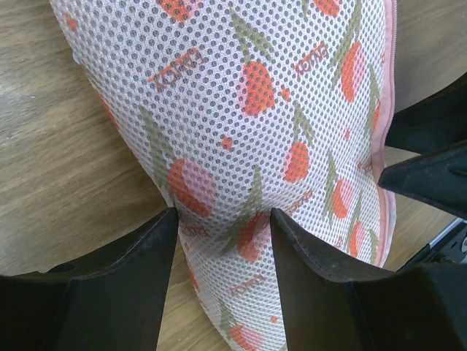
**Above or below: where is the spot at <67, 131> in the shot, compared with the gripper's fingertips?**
Above.

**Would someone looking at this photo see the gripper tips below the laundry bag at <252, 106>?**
Yes.

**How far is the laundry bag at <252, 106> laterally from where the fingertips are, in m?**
0.014 metres to the right.

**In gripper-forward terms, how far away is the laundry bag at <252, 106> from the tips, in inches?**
0.9 inches.

